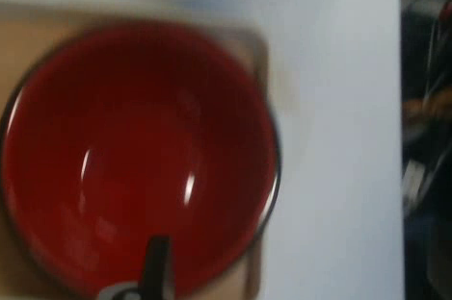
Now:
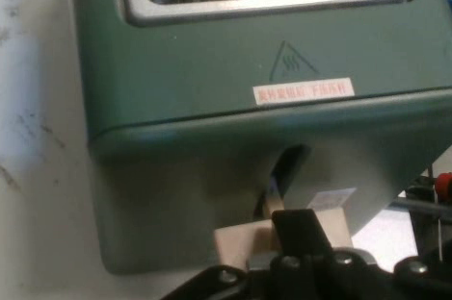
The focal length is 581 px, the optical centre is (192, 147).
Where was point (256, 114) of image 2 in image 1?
out of view
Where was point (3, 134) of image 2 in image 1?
out of view
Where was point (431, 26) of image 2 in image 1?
out of view
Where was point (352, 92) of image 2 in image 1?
out of view
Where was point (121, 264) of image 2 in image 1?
out of view
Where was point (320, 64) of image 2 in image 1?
out of view
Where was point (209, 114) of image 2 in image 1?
out of view
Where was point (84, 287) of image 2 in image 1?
out of view
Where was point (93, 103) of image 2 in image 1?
out of view
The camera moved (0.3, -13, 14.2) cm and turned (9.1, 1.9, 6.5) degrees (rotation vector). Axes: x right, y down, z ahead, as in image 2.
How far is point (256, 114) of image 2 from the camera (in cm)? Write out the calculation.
In image 1: out of view, so can't triangulate
Estimated depth ≈ 17.0 cm
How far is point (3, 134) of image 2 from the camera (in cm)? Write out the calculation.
In image 1: out of view, so can't triangulate
Estimated depth ≈ 33.1 cm
